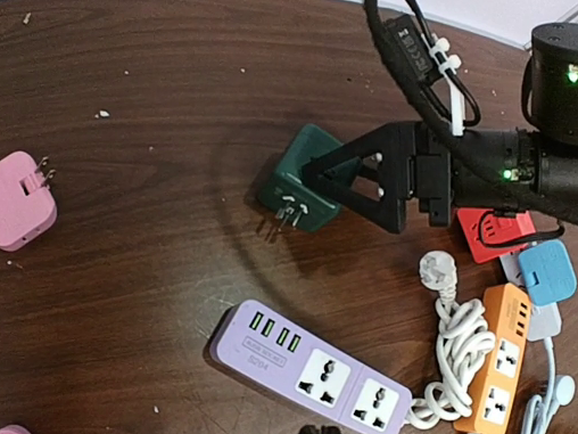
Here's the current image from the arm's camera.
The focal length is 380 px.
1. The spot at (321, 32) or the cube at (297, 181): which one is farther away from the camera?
the spot at (321, 32)
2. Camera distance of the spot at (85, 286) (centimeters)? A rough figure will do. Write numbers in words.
twenty-five centimetres
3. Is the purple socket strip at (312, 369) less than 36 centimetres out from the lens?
yep
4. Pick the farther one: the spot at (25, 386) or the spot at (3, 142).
the spot at (3, 142)
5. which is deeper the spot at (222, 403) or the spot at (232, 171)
the spot at (232, 171)
